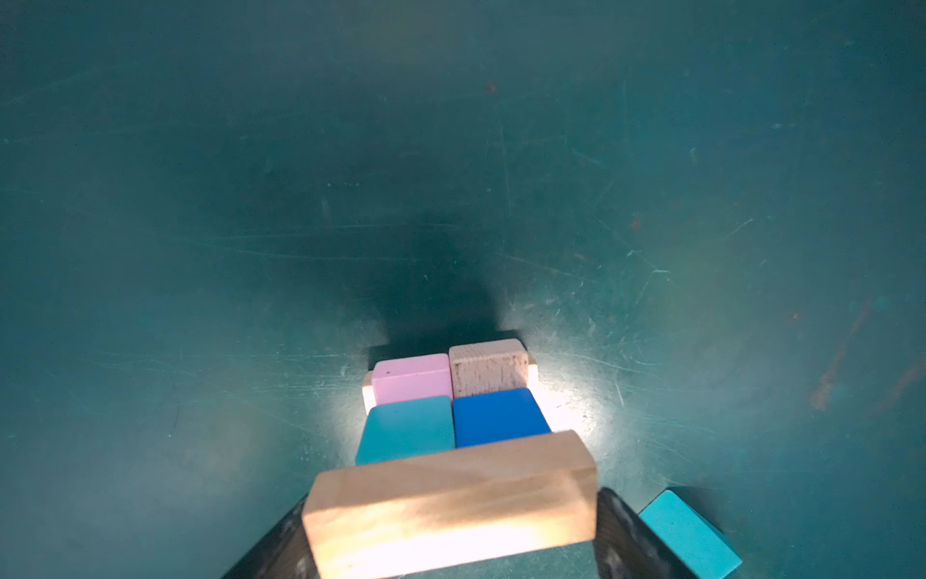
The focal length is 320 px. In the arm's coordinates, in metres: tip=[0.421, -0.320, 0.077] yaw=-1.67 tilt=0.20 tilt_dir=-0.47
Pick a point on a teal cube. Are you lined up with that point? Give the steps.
Teal cube: pixel (410, 429)
Going straight down, the gripper lands at: (455, 504)
Gap right in the image ~ -0.013 m
Gap up in the image ~ 0.012 m
Image right, in the arm's axes = (cos(yaw), sin(yaw)) = (cos(-1.67), sin(-1.67)) = (-0.099, -0.995)
Image up, in the arm's axes = (-sin(yaw), cos(yaw)) = (0.995, -0.099)
Move = gap right * image right + gap up * image up = -0.013 * (-0.099, -0.995) + 0.012 * (0.995, -0.099) = (0.013, 0.012) m
Goal = tip + move = (0.421, -0.320) + (0.013, 0.012) = (0.434, -0.308) m
Distance to move = sqrt(0.013**2 + 0.012**2) = 0.018 m
Lined up (within 0.02 m)? 0.018 < 0.02, so yes
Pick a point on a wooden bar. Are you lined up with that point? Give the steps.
Wooden bar: pixel (410, 515)
Going straight down, the gripper lands at: (455, 504)
Gap right in the image ~ -0.012 m
Gap up in the image ~ 0.008 m, ignoring height (the point only appears below the landing spot because of the viewpoint)
Image right, in the arm's axes = (cos(yaw), sin(yaw)) = (cos(-1.67), sin(-1.67)) = (-0.099, -0.995)
Image up, in the arm's axes = (-sin(yaw), cos(yaw)) = (0.995, -0.099)
Move = gap right * image right + gap up * image up = -0.012 * (-0.099, -0.995) + 0.008 * (0.995, -0.099) = (0.009, 0.011) m
Goal = tip + move = (0.421, -0.320) + (0.009, 0.011) = (0.430, -0.309) m
Distance to move = sqrt(0.009**2 + 0.011**2) = 0.014 m
Lined up (within 0.02 m)? 0.014 < 0.02, so yes
